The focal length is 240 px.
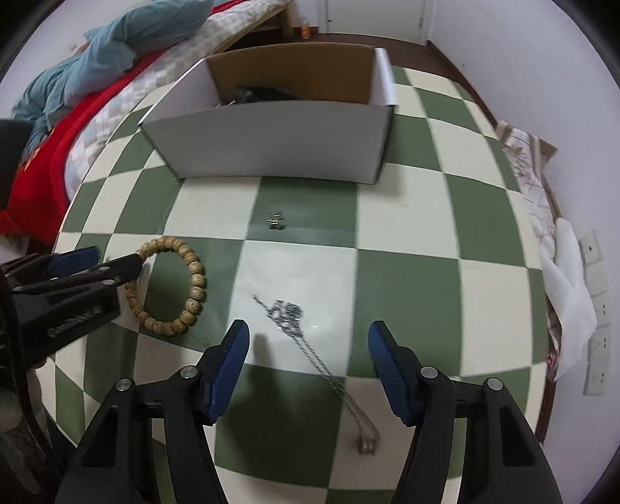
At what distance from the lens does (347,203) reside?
166 mm

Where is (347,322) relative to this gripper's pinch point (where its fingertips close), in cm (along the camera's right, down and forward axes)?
(2.2, -0.1, 0.9)

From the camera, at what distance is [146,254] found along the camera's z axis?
0.161m

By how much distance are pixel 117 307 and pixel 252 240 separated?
9.9 cm

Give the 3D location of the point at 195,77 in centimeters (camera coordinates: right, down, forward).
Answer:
(-11.1, -18.3, 16.2)

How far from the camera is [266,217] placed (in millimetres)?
166

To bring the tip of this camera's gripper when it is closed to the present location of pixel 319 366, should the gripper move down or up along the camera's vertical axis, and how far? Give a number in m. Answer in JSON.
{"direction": "down", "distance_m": 0.023}

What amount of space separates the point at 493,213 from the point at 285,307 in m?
0.186

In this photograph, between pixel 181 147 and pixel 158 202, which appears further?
pixel 158 202

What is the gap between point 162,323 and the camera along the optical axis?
0.452 feet

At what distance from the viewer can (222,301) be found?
0.485 feet

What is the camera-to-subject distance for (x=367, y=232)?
15.7cm

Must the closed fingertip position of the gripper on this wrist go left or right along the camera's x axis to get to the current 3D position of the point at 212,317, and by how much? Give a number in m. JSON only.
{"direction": "left", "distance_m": 0.063}

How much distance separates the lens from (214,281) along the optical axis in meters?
0.153

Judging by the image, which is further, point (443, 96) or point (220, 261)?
point (443, 96)

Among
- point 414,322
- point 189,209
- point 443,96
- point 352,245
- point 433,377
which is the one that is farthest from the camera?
point 443,96

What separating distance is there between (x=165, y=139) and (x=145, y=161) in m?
0.106

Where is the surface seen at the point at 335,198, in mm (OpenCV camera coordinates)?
(20, -47, 168)

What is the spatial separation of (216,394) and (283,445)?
8.1cm

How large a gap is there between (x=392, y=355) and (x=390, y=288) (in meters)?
0.063

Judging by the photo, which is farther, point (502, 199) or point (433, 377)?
point (502, 199)

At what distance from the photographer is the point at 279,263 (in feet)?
0.505

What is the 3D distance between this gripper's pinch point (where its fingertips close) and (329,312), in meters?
0.018

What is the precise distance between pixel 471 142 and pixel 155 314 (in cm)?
33.4

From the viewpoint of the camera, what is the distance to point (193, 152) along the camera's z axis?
6.15 inches

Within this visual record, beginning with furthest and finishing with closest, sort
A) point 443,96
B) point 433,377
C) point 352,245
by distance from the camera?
1. point 443,96
2. point 352,245
3. point 433,377

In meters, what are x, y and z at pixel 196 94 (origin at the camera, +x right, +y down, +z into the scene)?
(-0.111, -0.167, 0.173)
